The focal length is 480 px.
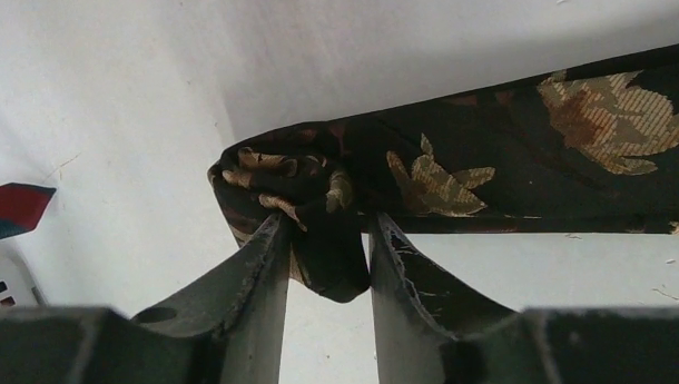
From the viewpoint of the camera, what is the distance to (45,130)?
0.807 feet

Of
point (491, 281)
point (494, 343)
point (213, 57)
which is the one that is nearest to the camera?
point (494, 343)

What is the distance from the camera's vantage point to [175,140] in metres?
0.198

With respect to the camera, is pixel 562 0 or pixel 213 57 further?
pixel 213 57

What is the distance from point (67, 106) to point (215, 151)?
0.097 metres

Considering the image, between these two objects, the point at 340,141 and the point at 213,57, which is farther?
the point at 213,57

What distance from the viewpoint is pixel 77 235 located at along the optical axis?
0.867ft

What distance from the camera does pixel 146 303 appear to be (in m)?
0.251

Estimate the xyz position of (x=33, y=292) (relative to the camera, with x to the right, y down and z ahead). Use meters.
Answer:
(-0.199, 0.065, 0.312)

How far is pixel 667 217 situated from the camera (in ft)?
0.360

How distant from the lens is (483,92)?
4.79 inches

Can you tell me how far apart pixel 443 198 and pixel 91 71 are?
0.169 m

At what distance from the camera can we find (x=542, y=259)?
137 millimetres

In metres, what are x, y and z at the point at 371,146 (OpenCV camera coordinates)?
(0.009, -0.013, 0.139)

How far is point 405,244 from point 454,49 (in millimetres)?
56

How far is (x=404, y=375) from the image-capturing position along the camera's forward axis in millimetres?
72

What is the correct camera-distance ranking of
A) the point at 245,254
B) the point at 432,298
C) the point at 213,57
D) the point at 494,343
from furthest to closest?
the point at 213,57, the point at 245,254, the point at 432,298, the point at 494,343

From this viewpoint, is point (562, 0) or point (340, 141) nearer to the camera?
point (562, 0)

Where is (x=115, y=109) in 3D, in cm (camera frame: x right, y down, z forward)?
(-10.0, -3.7, 21.1)

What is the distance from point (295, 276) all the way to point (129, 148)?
0.114 metres

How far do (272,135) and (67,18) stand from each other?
0.125 meters

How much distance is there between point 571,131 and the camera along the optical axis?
4.36 inches

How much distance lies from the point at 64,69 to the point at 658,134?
0.236 m
